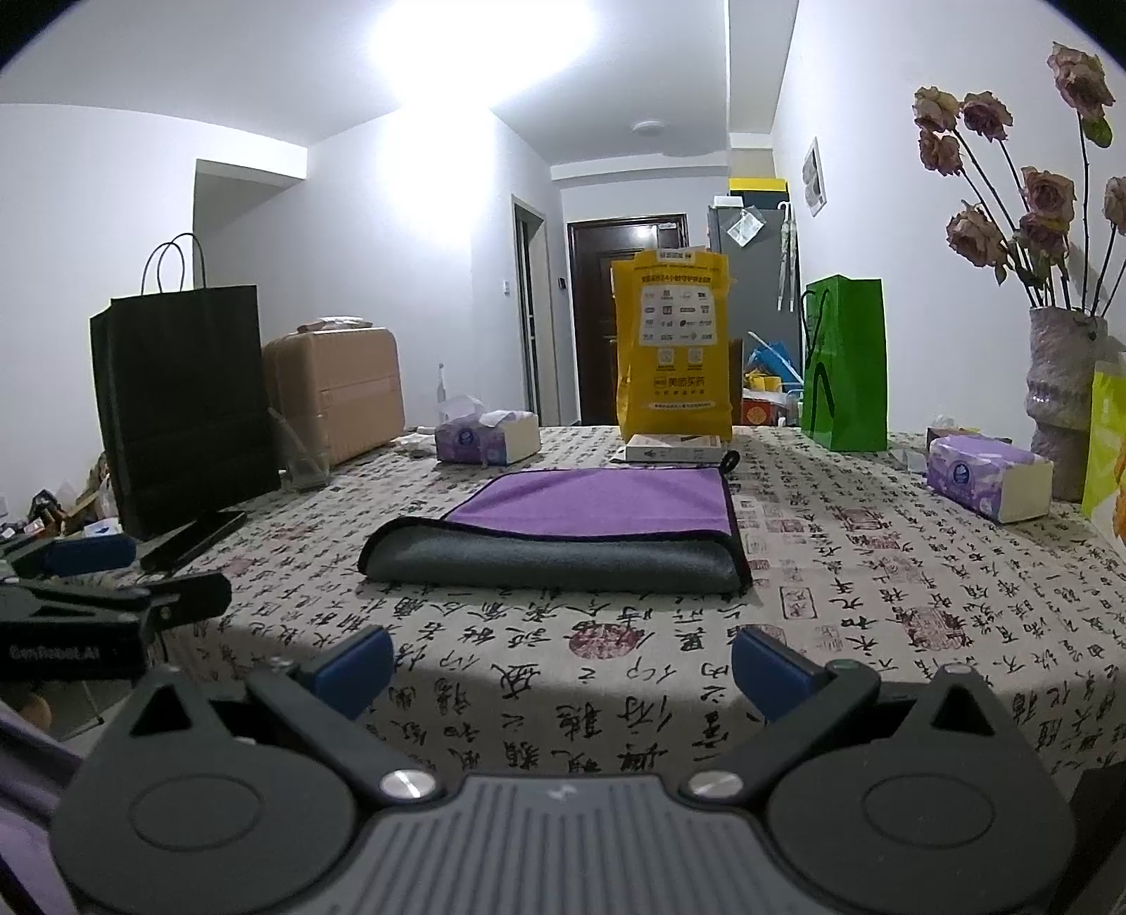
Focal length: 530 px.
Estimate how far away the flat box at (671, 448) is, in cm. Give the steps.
Physical size ≈ 14.2 cm
Opposite edges: (623, 448), (726, 450)
Size in the image = √((726 - 623)² + (450 - 448)²) = 103 px
Distance from the camera = focal length × physical size / size in the image = 530 × 14.2 / 103 = 73.1 cm
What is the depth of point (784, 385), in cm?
254.7
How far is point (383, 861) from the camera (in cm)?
4.2
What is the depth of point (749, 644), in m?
0.12
